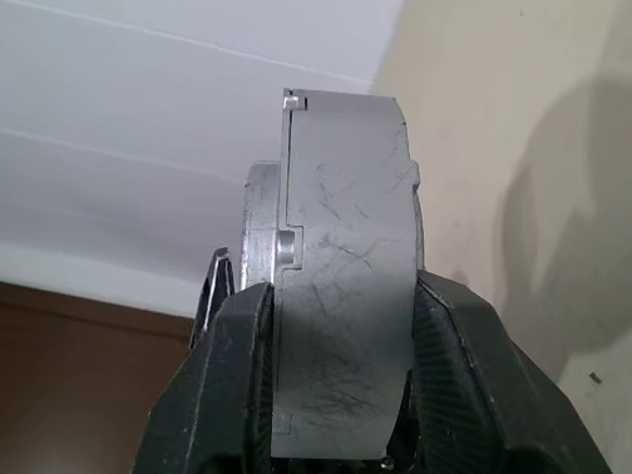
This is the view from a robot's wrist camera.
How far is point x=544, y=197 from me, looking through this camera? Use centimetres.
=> That's 22.3 cm.
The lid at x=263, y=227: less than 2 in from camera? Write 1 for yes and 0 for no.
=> 0
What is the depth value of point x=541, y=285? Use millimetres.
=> Roughly 212 mm from the viewpoint.
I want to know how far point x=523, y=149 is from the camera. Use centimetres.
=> It's 24.8 cm away.
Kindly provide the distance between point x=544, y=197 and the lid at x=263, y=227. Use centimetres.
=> It comes to 16.4 cm.
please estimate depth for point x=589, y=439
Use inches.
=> 2.5 in or so.
